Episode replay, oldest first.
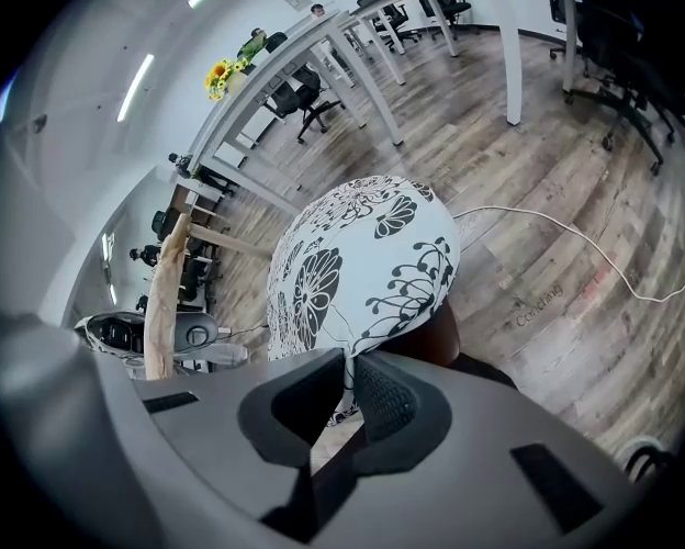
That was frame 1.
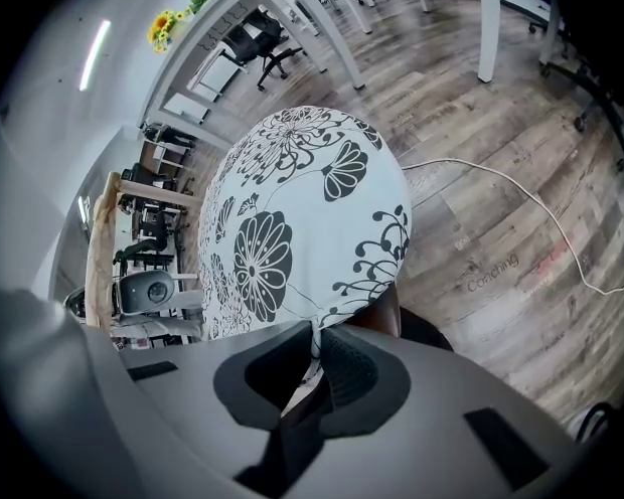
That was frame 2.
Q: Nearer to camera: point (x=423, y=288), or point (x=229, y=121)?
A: point (x=423, y=288)
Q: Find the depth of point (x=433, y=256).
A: approx. 16.5 inches
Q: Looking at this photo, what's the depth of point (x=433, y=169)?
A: approx. 16.5 inches
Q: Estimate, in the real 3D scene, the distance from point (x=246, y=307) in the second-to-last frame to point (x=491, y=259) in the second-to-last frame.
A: approx. 68.3 inches
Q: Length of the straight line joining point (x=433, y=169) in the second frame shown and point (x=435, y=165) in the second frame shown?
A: approx. 0.8 inches
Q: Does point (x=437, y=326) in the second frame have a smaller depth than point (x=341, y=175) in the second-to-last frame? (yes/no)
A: yes
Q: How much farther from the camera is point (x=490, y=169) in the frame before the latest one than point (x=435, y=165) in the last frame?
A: 3.2 inches
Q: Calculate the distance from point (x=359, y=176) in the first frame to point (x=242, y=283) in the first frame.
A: approx. 58.5 inches
